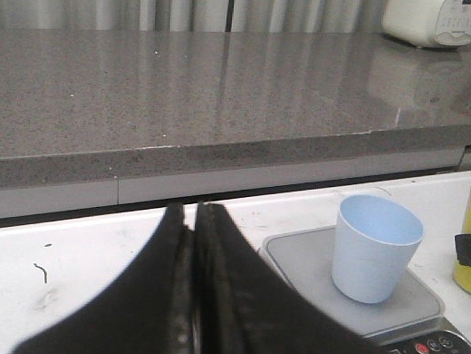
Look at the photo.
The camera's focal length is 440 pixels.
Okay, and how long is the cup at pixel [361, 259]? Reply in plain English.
In real life, the cup at pixel [361, 259] is about 10.0 centimeters long.
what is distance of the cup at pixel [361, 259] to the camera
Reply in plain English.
The z-distance from the camera to the cup at pixel [361, 259] is 40.1 centimeters.
